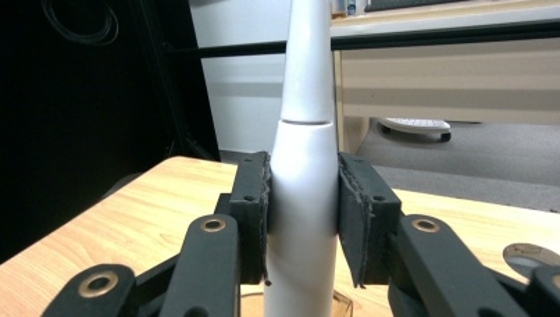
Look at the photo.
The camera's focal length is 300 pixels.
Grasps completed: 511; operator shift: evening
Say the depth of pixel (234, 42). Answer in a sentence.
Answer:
It's 1.47 m away.
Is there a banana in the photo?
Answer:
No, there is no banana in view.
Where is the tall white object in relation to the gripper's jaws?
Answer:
Between the two jaws
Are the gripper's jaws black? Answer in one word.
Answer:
Yes
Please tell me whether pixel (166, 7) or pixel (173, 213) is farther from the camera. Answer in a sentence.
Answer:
Pixel (166, 7) is the more distant one.
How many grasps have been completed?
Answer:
511 grasps
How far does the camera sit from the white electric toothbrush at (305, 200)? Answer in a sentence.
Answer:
I'd estimate 0.09 m.
